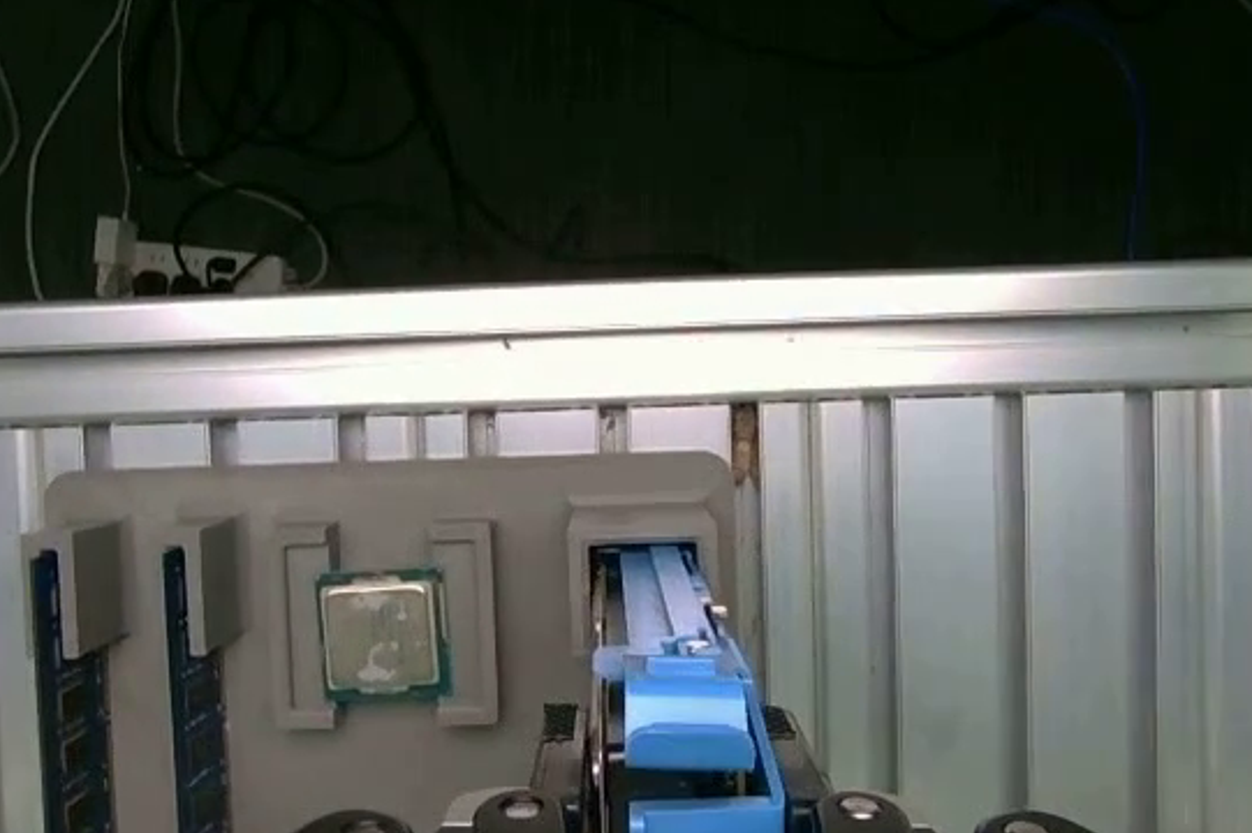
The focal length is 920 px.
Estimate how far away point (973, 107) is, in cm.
109.6
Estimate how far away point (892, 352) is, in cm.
27.8
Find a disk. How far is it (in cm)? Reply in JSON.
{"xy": [660, 593], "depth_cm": 19.2}
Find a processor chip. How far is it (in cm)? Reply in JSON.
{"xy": [383, 635], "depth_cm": 26.2}
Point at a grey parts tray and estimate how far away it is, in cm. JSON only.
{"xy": [503, 496], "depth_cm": 27.3}
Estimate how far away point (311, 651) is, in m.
0.266
